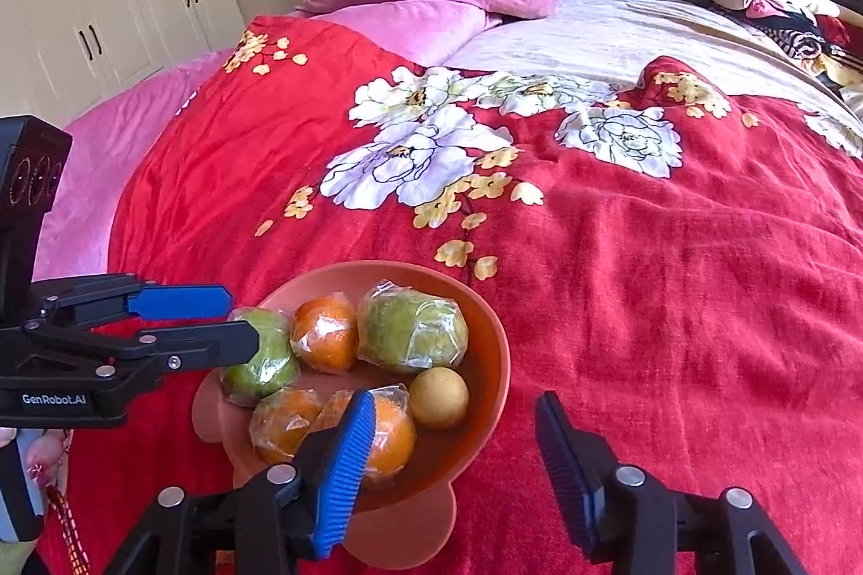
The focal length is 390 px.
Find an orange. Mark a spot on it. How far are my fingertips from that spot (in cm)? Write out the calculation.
Where the fingertips would meet: at (456, 411), depth ~ 12.9 cm
Orange: at (326, 339), depth ~ 17.6 cm
Ahead = object depth - fingertip depth = 17.6 - 12.9 = 4.7 cm
Right of the fingertips ~ -6.1 cm
Down from the fingertips ~ -2.0 cm
Total distance = sqrt(ahead**2 + right**2 + down**2) = sqrt(4.7**2 + (-6.1)**2 + (-2.0)**2) = 8.0 cm
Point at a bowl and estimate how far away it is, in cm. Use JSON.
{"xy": [400, 524], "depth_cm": 12.0}
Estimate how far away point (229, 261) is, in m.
0.261
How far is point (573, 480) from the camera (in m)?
0.076
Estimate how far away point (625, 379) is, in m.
0.152
